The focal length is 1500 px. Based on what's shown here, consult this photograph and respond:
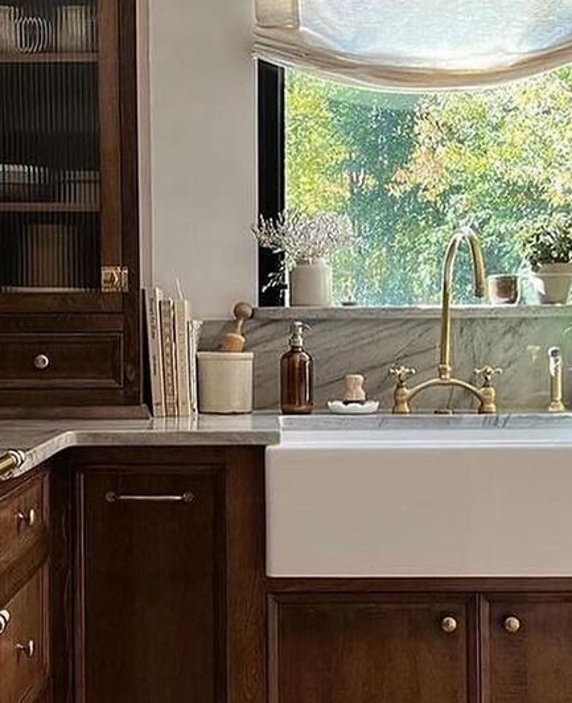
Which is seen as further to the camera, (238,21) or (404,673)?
(238,21)

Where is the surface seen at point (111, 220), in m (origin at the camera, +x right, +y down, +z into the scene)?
(-0.40, -0.30, 3.46)

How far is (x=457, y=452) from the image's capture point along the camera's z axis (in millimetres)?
3097

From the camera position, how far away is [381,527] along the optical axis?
10.2 feet

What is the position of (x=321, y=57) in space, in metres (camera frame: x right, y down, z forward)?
(0.09, -0.75, 3.82)

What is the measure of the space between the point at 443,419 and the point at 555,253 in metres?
0.54

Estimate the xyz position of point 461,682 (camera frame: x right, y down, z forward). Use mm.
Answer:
(368, 694, 3140)

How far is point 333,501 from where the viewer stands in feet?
10.1

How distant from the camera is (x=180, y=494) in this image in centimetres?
315

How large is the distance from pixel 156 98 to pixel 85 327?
0.71 metres

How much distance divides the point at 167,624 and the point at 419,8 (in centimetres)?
170

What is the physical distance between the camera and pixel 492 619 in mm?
3137

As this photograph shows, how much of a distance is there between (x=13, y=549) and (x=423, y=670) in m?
0.96

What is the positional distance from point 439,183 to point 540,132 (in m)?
0.30

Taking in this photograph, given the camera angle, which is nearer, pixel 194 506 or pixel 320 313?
pixel 194 506

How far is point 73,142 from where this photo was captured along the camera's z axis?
347 centimetres

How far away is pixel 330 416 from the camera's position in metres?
3.67

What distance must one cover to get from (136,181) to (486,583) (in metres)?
1.21

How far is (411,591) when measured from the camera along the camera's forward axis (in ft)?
10.3

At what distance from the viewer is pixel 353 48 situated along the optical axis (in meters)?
3.83

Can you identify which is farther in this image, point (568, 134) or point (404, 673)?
point (568, 134)
